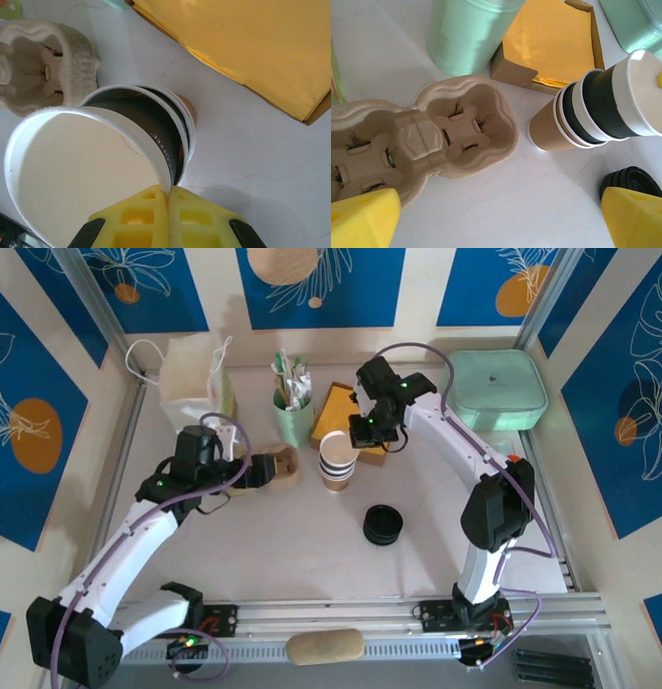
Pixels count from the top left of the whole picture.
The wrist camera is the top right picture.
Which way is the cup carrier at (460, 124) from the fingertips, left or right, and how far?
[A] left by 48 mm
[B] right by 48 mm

[A] left by 48 mm

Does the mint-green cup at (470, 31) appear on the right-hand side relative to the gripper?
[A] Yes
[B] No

[B] No

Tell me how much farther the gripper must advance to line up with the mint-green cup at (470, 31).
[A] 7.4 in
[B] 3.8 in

[A] 7.4 in

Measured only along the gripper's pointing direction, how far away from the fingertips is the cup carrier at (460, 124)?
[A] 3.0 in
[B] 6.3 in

[B] 6.3 in

